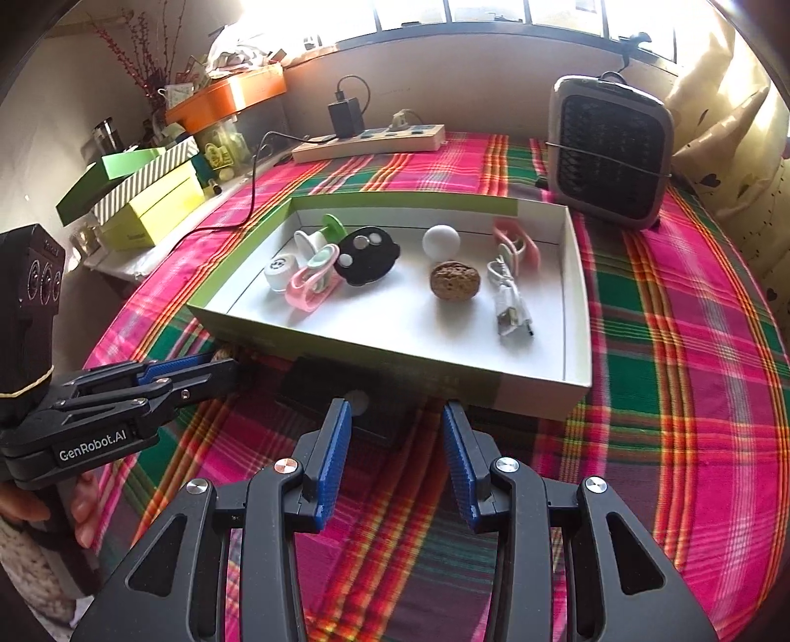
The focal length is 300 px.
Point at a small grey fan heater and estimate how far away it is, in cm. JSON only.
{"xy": [610, 135], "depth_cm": 15.6}
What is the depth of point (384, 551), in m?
0.10
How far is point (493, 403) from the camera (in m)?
0.13
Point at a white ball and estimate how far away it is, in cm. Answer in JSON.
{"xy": [440, 241], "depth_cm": 19.4}
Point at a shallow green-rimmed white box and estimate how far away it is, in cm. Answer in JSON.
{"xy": [390, 324], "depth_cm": 17.9}
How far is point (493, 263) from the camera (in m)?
0.19
